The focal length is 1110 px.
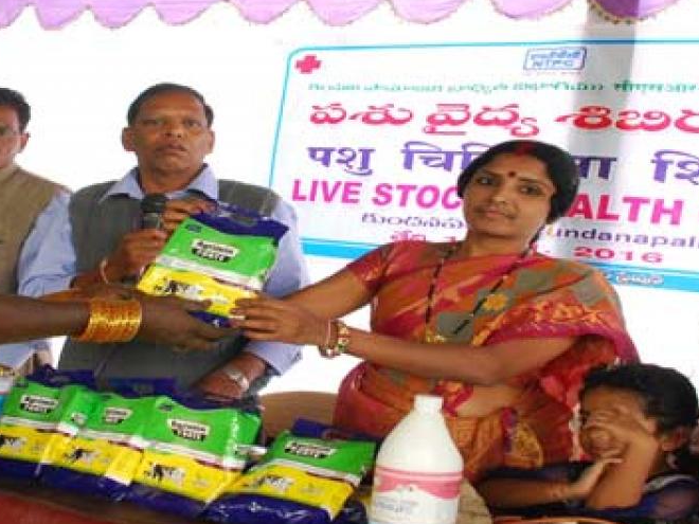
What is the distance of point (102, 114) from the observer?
511cm

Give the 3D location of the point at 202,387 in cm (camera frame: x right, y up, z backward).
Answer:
(-36, -31, -270)

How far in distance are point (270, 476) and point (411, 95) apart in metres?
2.72

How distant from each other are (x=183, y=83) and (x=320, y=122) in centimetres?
78

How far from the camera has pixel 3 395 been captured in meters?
2.11

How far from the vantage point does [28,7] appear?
5243mm

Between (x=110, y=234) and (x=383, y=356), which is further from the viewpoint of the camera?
(x=110, y=234)

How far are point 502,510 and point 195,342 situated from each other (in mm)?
626

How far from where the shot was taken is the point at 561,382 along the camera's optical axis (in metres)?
2.22

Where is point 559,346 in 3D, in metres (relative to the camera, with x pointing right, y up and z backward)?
(0.40, -0.16, -2.15)

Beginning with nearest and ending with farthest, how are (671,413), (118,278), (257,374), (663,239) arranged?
1. (671,413)
2. (118,278)
3. (257,374)
4. (663,239)

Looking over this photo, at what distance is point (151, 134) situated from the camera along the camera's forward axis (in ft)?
9.52

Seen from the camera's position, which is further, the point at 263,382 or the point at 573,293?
the point at 263,382

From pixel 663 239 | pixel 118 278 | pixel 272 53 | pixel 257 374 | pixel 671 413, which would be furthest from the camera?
pixel 272 53

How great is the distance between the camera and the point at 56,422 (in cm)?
198

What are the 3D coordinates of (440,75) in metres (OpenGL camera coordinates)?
(0.34, 0.71, -4.22)

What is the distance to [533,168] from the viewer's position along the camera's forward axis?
7.57 feet

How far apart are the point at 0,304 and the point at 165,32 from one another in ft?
11.1

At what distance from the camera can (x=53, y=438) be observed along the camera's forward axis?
1.95m

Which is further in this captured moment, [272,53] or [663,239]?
[272,53]

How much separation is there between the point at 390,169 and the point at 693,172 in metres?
1.10

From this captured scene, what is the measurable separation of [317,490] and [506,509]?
0.44m

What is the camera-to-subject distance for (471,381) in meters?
2.11
